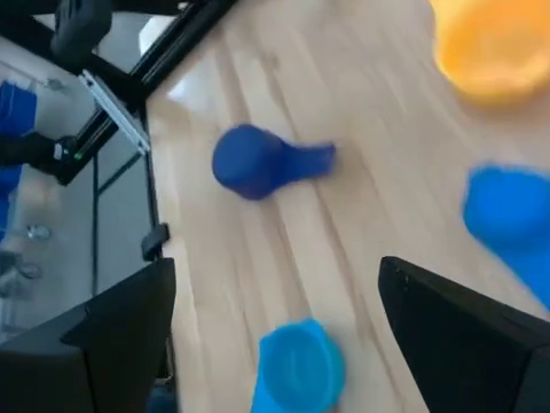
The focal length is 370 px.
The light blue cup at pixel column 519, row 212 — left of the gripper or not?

no

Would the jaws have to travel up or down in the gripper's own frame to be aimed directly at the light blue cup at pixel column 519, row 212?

down

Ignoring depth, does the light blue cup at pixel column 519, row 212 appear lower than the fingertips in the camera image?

no

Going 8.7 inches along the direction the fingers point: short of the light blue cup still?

no

